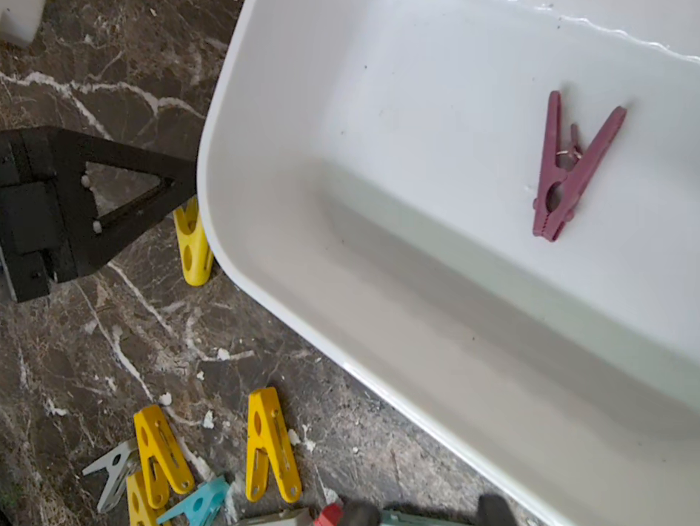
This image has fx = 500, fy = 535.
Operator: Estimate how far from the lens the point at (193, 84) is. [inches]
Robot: 12.7in
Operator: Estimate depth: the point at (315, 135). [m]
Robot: 0.252m
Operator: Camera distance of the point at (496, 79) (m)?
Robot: 0.210m
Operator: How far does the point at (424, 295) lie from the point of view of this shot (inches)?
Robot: 9.0in
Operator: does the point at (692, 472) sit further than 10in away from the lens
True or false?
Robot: false
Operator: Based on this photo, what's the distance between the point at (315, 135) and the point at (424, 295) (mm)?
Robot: 93mm
